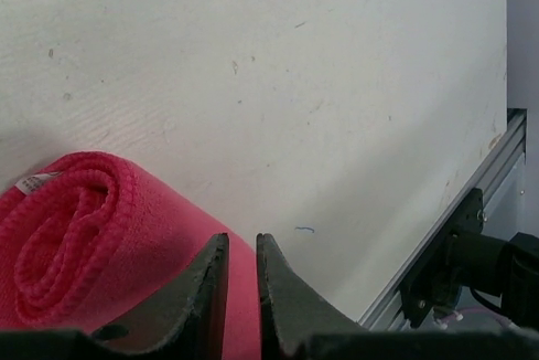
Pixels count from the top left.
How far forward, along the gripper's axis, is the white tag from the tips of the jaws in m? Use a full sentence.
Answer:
The remaining forward travel before the fingers are even with the white tag is 0.028m.
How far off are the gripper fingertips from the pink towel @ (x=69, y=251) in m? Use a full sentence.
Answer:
The distance from the fingertips to the pink towel is 0.059m.
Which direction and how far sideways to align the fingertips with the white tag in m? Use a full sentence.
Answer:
Seen from the wrist camera, the white tag is offset from the fingertips by 0.086m to the left.
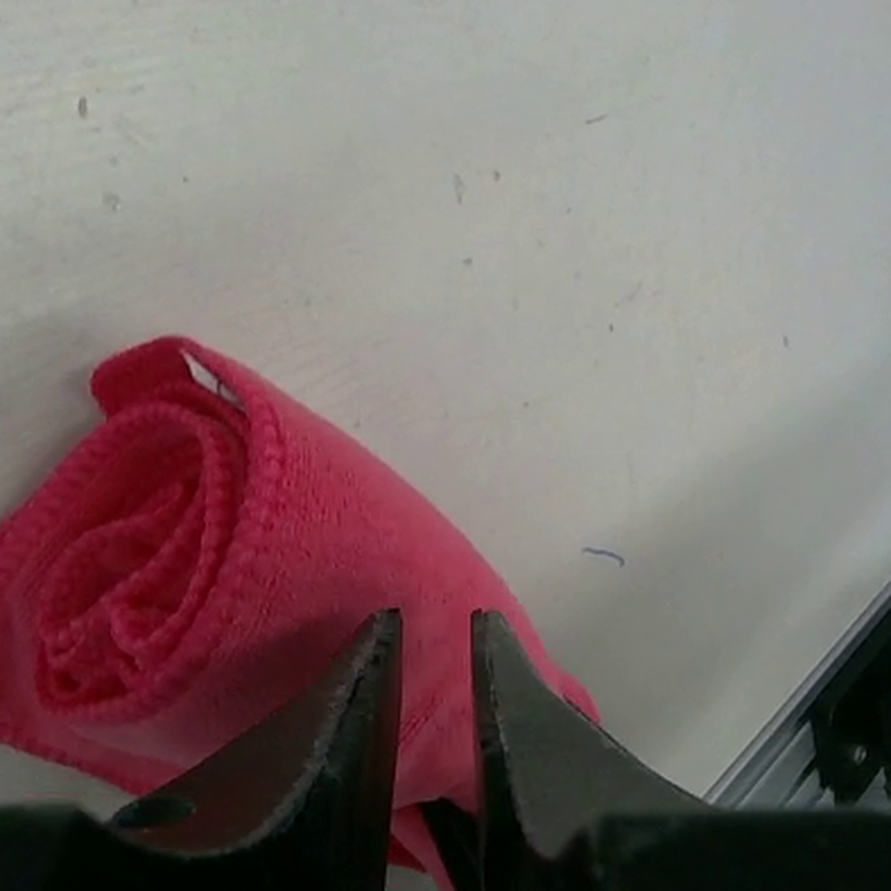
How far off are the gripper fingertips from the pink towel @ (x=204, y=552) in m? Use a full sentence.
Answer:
The distance from the fingertips to the pink towel is 0.042m.
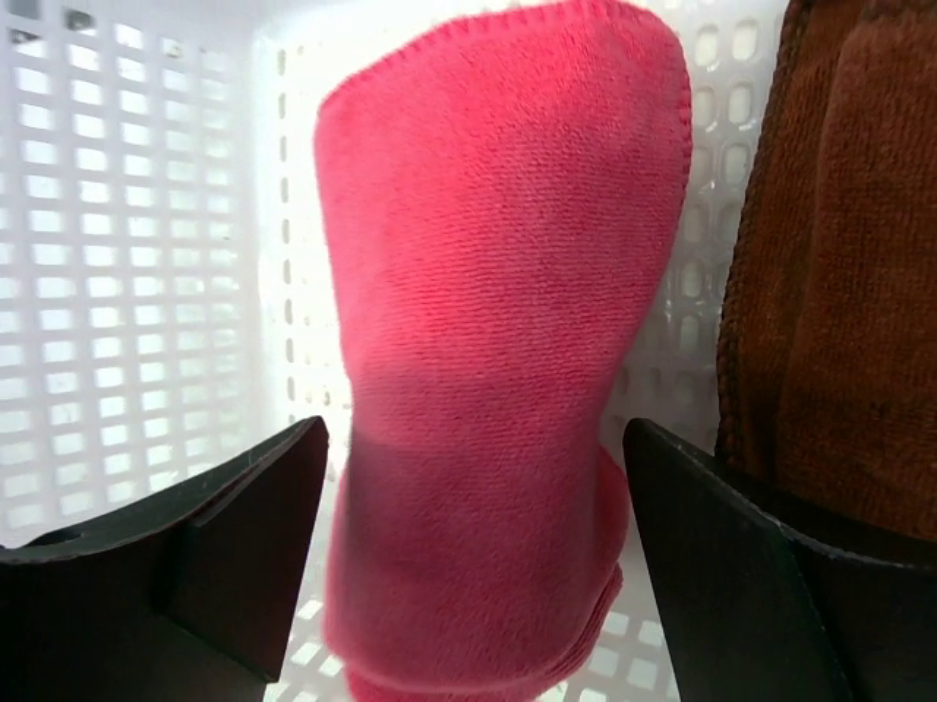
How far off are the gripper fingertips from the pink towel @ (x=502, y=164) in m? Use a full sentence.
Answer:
The distance from the fingertips to the pink towel is 0.068m.
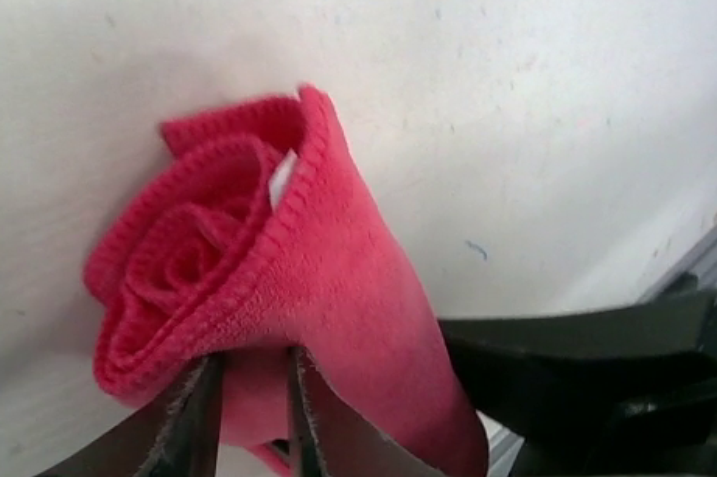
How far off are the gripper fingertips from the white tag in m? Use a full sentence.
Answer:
The distance from the fingertips to the white tag is 0.041m.
